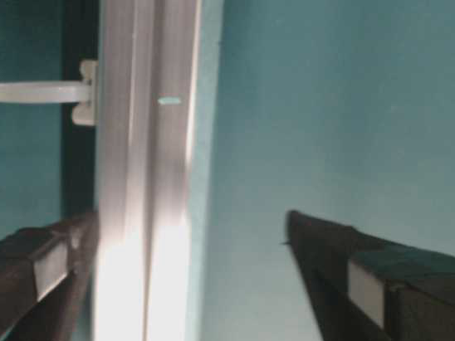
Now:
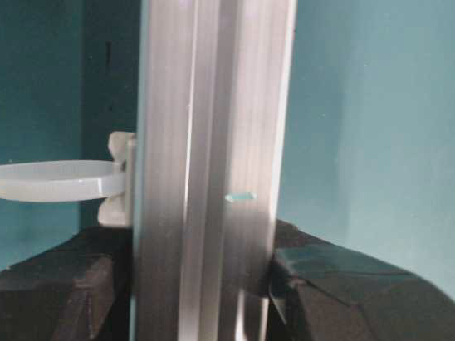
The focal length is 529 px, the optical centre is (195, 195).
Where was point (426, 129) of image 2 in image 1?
[327, 69]
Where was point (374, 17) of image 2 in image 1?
out of view
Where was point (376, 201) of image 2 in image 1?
[289, 125]
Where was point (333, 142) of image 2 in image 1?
[255, 78]
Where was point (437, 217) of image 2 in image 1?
[337, 139]
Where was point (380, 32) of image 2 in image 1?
out of view
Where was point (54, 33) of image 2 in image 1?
out of view
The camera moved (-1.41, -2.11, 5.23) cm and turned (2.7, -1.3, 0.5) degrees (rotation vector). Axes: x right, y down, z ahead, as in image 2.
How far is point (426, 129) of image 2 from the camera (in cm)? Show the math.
Match in image 1: (327, 69)
Lens distortion: small
With the camera's turn undone = (327, 69) rotated by (-2.7, 1.3, -0.5) degrees = (337, 93)
Shift in x = 337 - 426 = -89 px
Pixels from centre = 337 - 195 = 142 px
Depth = (focal length * move right - pixels from centre * move ahead) / shift = (529 * (-1.41) - 142 * 5.23) / (-89) = (-745.89 - 742.66) / (-89) = -1488.55 / (-89) = 16.7 cm
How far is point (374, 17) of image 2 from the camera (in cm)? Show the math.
Match in image 1: out of view, so can't triangulate
Estimated depth: about 15.7 cm
